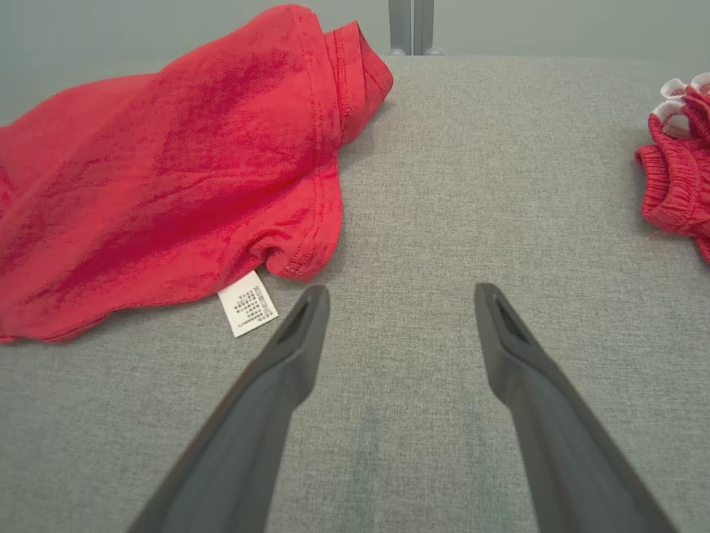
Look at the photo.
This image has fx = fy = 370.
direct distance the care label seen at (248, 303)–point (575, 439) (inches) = 7.2
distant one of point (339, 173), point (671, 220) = point (339, 173)
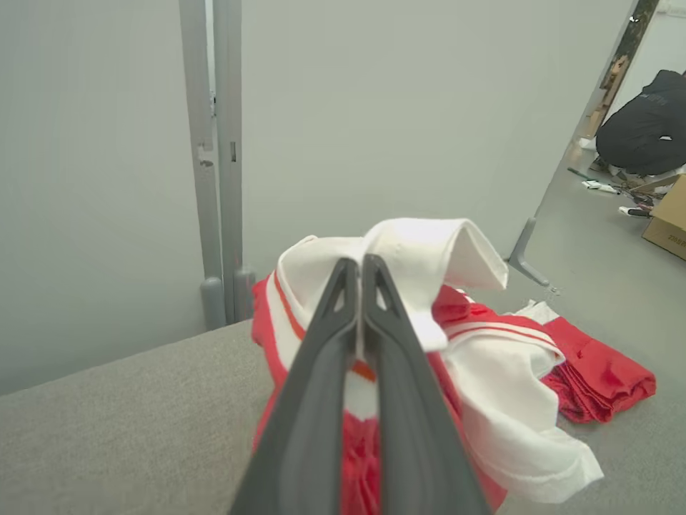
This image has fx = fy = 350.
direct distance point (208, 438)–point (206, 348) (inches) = 4.8
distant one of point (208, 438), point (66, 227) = point (66, 227)
